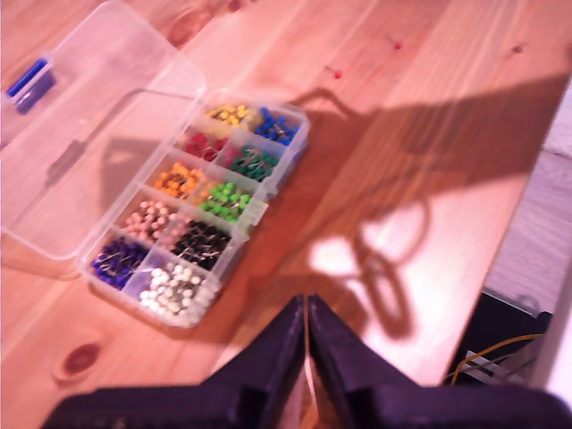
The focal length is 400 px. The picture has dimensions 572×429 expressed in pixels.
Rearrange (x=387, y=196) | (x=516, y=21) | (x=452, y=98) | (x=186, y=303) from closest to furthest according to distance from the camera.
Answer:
(x=186, y=303) → (x=387, y=196) → (x=452, y=98) → (x=516, y=21)

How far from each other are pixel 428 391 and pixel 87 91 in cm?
27.4

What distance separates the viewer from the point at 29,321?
19.4 centimetres

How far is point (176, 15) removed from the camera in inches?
11.28

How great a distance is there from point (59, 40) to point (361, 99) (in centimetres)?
21.6

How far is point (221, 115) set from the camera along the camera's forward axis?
23.1 centimetres

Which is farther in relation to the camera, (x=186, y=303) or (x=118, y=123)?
(x=118, y=123)

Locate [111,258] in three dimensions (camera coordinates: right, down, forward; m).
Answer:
(-0.088, 0.019, 0.197)

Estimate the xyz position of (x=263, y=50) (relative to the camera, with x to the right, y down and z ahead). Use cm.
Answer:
(-1.9, -11.0, 26.4)

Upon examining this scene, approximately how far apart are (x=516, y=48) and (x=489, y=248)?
13.7 centimetres

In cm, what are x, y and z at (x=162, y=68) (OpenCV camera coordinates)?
(-8.4, -9.8, 26.4)

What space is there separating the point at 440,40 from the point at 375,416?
0.258m

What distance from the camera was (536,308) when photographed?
0.886m

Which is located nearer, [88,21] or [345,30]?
[88,21]

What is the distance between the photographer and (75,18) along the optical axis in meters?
0.294

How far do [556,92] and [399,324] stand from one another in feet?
0.537

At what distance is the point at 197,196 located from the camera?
20.4 centimetres

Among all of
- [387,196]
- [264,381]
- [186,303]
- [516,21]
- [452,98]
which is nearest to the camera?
[264,381]

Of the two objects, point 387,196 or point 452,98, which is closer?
point 387,196

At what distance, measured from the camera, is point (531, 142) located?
0.709ft

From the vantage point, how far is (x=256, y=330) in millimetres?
184

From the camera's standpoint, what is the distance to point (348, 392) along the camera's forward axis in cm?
7.4

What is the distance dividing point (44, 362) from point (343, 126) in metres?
0.191
